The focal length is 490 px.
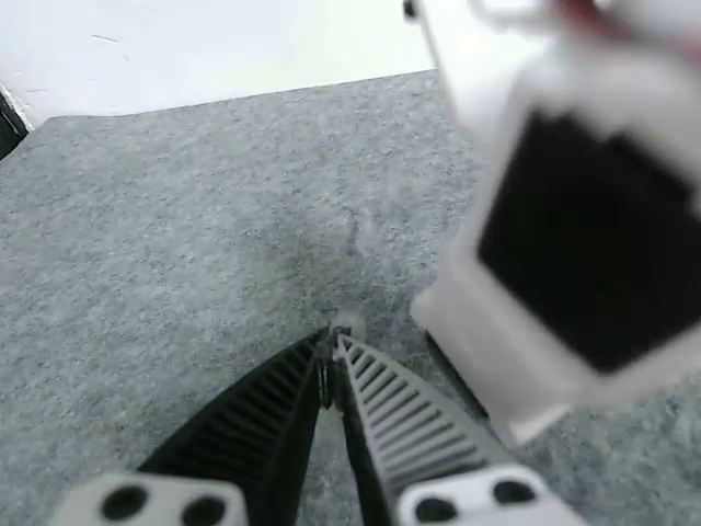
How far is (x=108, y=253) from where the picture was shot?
330 millimetres

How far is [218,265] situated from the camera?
0.30 meters

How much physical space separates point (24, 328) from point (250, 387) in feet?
0.85

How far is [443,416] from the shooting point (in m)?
0.10

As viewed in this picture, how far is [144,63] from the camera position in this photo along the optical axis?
1.481 ft

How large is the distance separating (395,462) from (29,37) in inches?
20.87

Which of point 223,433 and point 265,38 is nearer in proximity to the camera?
point 223,433

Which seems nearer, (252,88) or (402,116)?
(402,116)

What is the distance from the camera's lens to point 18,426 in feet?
0.80

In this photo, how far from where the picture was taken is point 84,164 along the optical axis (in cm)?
42.7

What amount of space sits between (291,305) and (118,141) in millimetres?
284

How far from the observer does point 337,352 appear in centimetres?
12.4

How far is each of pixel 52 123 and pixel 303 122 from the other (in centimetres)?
28.5

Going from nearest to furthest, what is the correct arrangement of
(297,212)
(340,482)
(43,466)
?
(340,482) → (43,466) → (297,212)

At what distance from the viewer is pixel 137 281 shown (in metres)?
0.30

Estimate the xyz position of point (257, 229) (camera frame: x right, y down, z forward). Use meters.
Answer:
(-0.060, -0.022, 0.316)

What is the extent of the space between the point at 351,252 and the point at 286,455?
19.3cm

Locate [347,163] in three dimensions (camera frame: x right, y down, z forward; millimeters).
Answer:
(-3, -70, 346)

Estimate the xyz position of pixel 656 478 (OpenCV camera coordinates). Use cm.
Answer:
(10.5, 7.4, 17.0)

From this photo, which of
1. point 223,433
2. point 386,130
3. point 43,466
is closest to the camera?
point 223,433

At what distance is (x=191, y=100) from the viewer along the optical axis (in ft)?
1.54

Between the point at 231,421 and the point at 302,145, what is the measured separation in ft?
1.00
